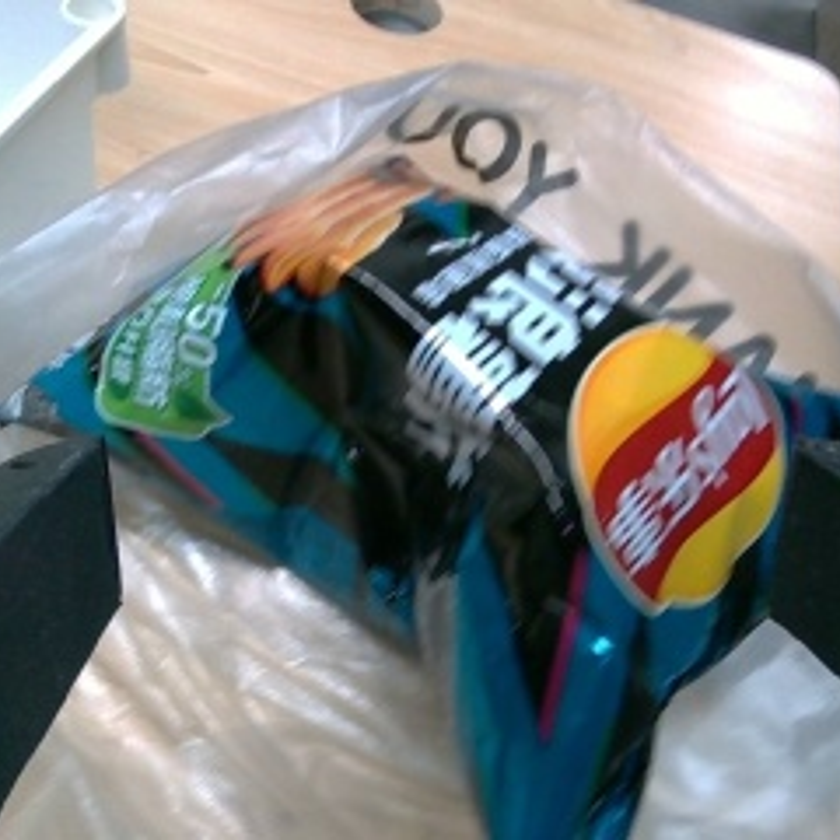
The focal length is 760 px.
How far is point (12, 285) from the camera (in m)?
0.204
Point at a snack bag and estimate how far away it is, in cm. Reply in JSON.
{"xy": [400, 390], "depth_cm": 16.4}
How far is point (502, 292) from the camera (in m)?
0.159
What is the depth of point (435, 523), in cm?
17.1
